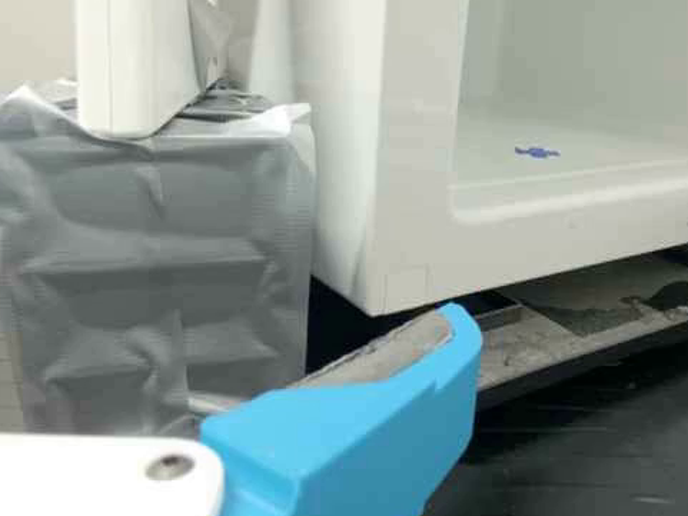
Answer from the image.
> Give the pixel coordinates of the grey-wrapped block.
(145, 269)
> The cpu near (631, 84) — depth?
I can't see the cpu here.
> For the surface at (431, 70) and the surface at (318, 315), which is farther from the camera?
The surface at (318, 315)
